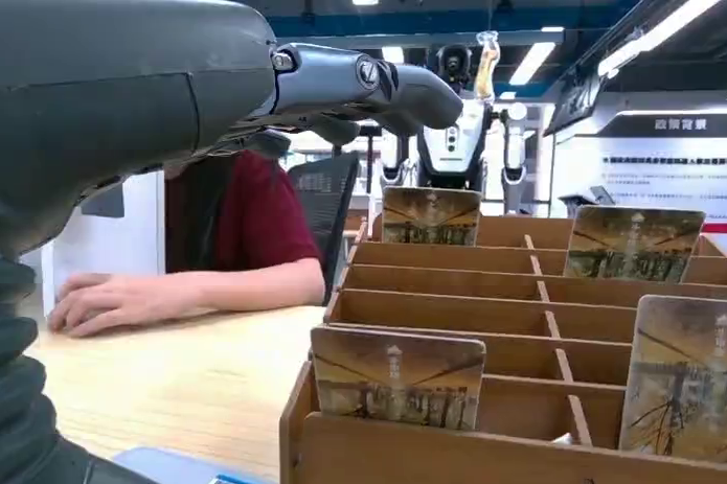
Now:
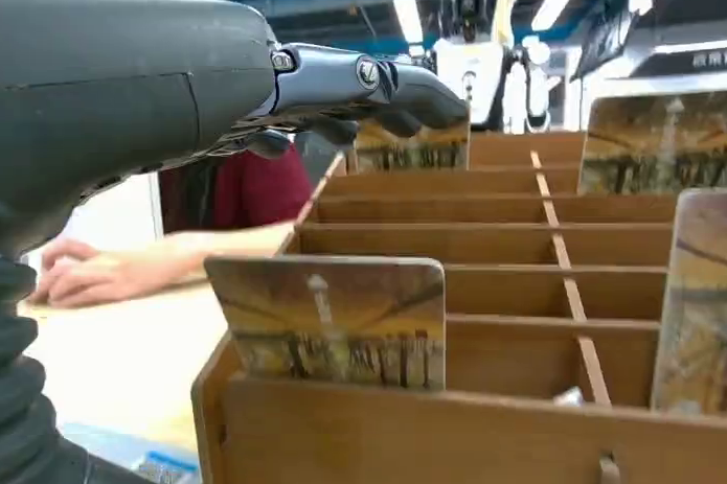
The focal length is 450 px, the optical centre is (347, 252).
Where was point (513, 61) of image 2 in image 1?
[493, 117]
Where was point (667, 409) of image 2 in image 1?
[630, 450]
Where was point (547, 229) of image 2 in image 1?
[541, 305]
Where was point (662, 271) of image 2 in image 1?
[628, 346]
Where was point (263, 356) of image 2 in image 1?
[337, 400]
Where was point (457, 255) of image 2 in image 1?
[471, 321]
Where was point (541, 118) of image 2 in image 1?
[517, 171]
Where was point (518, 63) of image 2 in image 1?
[498, 120]
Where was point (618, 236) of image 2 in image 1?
[595, 314]
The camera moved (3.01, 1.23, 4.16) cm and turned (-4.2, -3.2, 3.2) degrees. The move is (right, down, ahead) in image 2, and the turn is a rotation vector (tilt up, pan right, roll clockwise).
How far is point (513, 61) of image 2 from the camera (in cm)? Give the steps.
Match in image 1: (493, 117)
Lens distortion: small
With the camera's turn undone = (493, 117) rotated by (4.2, 3.2, -3.2) degrees = (516, 68)
Shift in y = 68 − 61 = 7 px, too small to triangulate
Estimated depth ≈ 194.0 cm
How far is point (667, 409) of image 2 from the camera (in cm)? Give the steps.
Match in image 1: (630, 450)
Lens distortion: small
With the camera's turn undone = (630, 450) rotated by (4.2, 3.2, -3.2) degrees = (668, 402)
Shift in y = 402 − 409 = -7 px, too small to triangulate
Estimated depth ≈ 11.6 cm
